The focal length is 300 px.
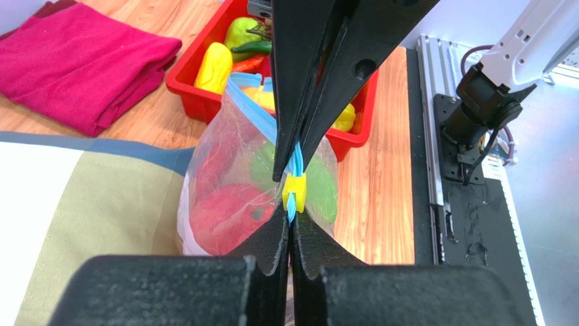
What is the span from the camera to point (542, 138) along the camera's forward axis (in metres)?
0.573

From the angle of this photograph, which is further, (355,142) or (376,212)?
(376,212)

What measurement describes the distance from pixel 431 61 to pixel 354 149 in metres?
0.336

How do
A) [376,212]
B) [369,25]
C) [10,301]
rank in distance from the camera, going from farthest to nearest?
[376,212]
[10,301]
[369,25]

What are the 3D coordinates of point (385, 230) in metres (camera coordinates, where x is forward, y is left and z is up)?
(0.423, -0.135, -0.094)

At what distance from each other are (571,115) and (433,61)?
0.997 feet

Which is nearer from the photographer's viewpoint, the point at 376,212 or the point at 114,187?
the point at 114,187

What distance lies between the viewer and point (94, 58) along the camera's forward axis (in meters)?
0.484

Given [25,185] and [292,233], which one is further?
[25,185]

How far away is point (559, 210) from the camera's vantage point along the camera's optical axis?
0.480 meters

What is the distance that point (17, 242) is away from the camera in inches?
8.63

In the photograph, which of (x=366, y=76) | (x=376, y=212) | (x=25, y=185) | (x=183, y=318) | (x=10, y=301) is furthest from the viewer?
(x=376, y=212)

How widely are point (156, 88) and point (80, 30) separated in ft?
0.557

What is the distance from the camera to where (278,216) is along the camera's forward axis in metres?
0.117

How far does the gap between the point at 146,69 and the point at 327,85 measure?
17.53 inches

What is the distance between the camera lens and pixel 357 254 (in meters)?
0.398

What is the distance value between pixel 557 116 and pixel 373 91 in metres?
0.453

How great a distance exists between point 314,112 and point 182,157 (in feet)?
0.812

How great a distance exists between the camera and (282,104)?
0.441ft

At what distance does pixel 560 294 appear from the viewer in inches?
15.77

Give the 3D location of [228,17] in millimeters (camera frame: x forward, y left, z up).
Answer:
(539, 108, 259)

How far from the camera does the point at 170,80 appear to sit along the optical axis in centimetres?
41.6

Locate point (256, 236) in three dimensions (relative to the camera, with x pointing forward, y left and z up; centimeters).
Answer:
(9.7, 1.0, -2.3)
